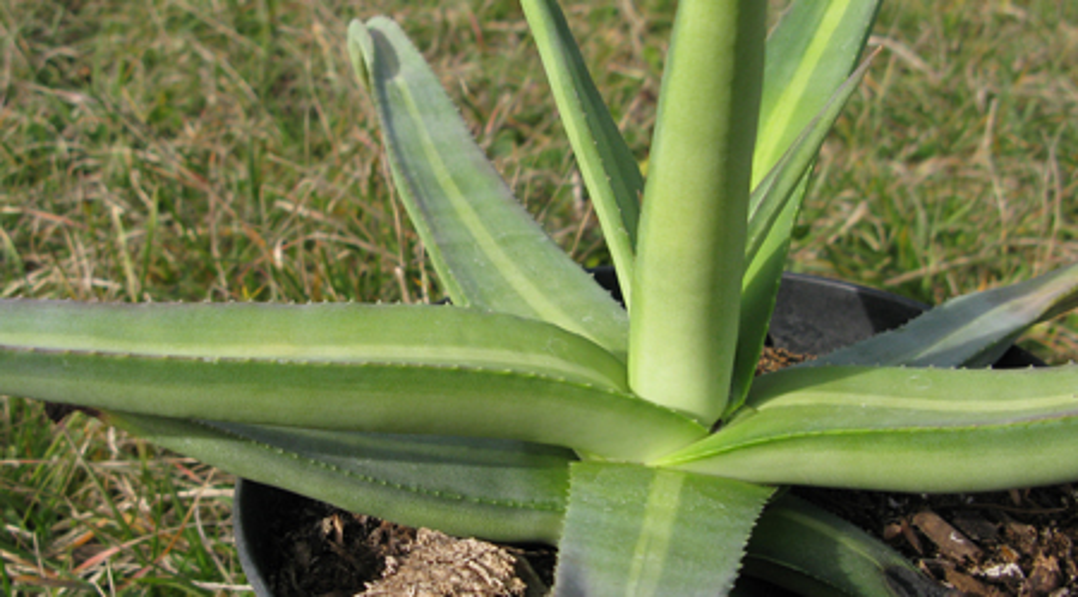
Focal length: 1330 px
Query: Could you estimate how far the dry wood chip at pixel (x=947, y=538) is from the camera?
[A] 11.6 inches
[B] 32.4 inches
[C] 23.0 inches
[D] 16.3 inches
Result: D
